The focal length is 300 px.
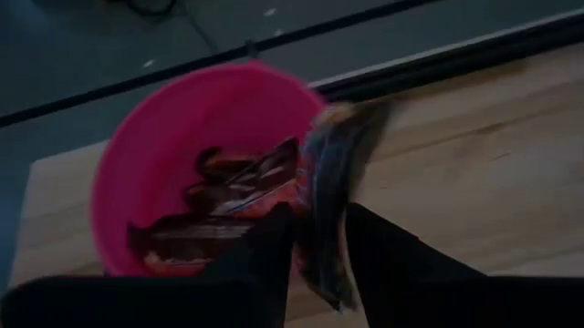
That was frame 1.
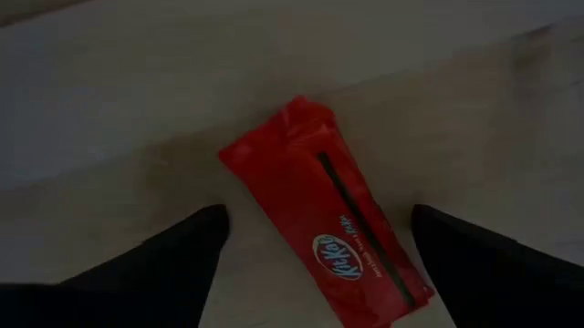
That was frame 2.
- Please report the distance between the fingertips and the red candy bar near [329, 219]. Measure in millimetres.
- 16 mm
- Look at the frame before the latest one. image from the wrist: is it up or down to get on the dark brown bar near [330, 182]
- Up
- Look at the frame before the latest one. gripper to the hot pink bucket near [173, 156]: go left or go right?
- Left
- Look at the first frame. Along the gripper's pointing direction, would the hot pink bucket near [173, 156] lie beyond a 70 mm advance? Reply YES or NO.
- YES
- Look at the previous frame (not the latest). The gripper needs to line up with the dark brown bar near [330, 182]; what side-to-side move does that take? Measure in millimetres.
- 3 mm to the right
